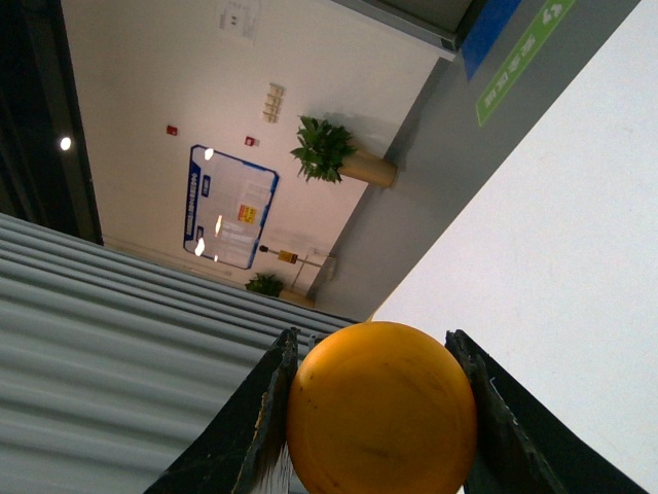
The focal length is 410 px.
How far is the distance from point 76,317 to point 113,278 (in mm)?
214

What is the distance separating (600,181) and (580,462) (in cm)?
38.3

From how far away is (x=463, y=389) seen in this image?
0.264ft

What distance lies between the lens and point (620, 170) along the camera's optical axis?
34.9 centimetres

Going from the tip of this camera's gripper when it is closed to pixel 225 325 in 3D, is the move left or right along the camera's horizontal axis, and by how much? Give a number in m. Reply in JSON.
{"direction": "left", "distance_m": 0.460}

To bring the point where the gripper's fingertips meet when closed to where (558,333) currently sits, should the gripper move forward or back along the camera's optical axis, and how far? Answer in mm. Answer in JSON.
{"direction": "forward", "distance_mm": 264}

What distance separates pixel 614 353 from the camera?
0.305 meters

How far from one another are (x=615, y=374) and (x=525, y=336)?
0.109 m

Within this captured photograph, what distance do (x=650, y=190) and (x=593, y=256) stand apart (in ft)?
0.217

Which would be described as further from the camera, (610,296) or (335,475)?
(610,296)

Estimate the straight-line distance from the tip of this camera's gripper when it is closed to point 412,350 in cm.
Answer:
2.1

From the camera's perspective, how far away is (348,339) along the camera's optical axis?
0.279 feet

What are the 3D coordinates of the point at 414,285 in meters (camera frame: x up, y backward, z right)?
(-0.060, -0.729, 0.152)

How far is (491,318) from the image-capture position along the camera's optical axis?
0.472 meters

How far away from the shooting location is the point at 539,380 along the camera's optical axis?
37.2 cm

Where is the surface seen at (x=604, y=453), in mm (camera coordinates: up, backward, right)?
(-144, -289, 196)

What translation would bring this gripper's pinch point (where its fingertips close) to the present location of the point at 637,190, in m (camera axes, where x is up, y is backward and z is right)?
(0.072, -0.225, 0.240)

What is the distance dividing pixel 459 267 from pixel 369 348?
0.538 meters

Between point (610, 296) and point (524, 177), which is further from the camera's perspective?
point (524, 177)

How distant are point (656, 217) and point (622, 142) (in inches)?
3.48

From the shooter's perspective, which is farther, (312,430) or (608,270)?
(608,270)

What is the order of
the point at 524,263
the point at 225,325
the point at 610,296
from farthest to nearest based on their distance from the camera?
the point at 225,325 → the point at 524,263 → the point at 610,296

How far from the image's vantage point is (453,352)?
9.1 centimetres

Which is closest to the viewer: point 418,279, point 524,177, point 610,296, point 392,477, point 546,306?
point 392,477

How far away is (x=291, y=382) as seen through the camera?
0.086m

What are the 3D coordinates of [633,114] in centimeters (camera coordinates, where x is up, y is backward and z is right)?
(12.0, -35.3, 26.5)

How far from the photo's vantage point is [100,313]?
1.650m
